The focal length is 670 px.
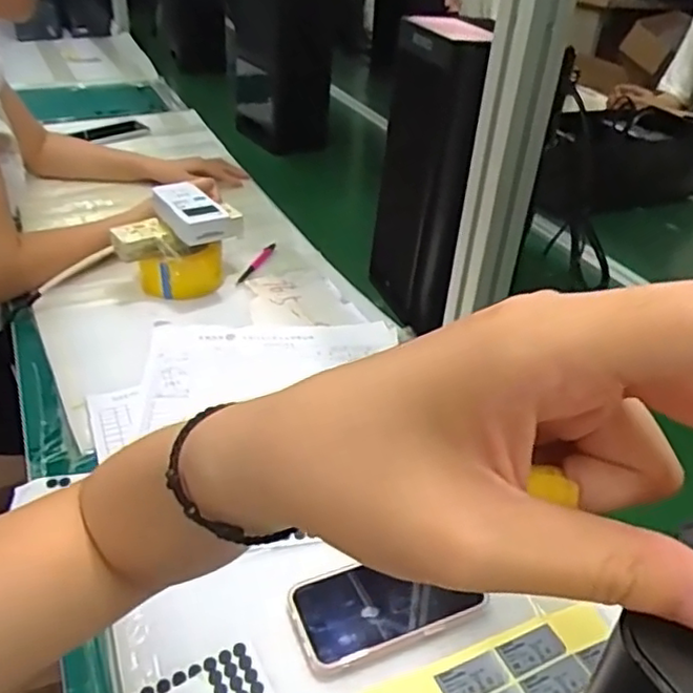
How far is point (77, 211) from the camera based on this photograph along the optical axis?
44.89 inches

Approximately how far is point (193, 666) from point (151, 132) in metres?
1.22

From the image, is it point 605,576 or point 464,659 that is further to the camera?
point 464,659

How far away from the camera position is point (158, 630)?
512 mm

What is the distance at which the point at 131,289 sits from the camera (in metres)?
0.90

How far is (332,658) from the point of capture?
1.606ft

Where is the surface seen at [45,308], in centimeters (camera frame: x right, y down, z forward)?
(-38.7, -4.9, 86.2)

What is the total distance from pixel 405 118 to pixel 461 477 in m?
0.79

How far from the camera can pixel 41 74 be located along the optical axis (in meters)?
1.87

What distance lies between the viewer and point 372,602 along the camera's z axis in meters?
0.53

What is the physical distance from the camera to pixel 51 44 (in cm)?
209.8

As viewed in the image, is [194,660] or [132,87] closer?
[194,660]

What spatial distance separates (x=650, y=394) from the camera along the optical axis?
0.14 m

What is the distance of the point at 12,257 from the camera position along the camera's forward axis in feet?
2.91

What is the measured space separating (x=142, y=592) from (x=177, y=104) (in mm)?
1565

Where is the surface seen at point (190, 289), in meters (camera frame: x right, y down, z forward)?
(-0.209, -0.077, 0.899)

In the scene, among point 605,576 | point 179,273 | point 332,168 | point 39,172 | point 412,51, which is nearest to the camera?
point 605,576

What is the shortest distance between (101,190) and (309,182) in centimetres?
44.5

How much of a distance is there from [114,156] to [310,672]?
3.359ft

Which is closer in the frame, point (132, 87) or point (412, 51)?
point (412, 51)

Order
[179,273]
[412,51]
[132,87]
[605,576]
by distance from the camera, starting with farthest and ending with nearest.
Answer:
[132,87], [179,273], [412,51], [605,576]

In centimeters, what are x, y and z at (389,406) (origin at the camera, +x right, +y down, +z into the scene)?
(0.9, 1.3, 14.8)

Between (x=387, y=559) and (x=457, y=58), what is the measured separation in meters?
0.69
